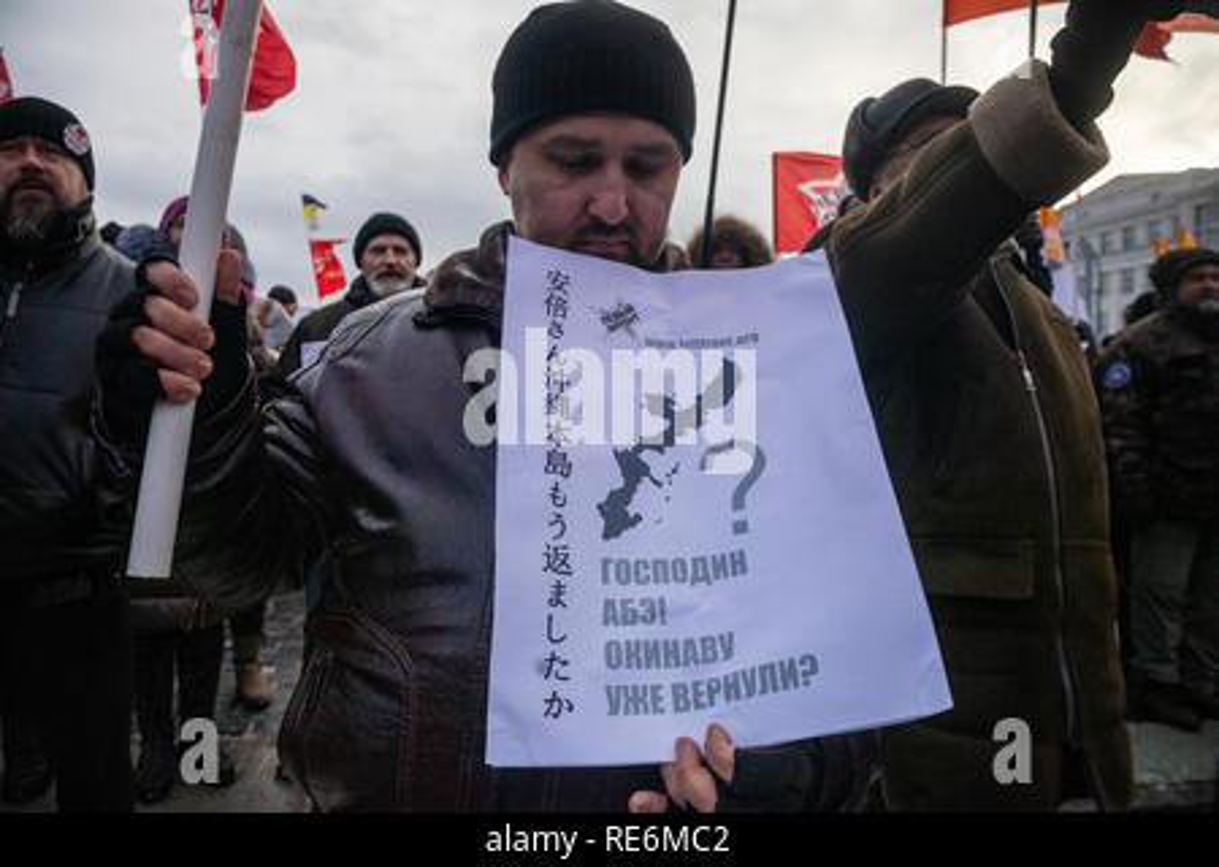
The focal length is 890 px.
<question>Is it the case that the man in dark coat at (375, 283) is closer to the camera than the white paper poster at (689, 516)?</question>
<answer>No</answer>
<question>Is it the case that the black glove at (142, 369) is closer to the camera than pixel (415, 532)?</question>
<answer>Yes</answer>
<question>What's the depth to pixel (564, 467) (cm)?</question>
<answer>58.1 cm</answer>
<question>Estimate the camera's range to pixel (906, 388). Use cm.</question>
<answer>96.2 cm</answer>
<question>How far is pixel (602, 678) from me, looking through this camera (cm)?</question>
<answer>53.7 cm</answer>
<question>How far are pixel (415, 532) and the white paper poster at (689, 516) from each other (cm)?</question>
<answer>20.6 cm</answer>
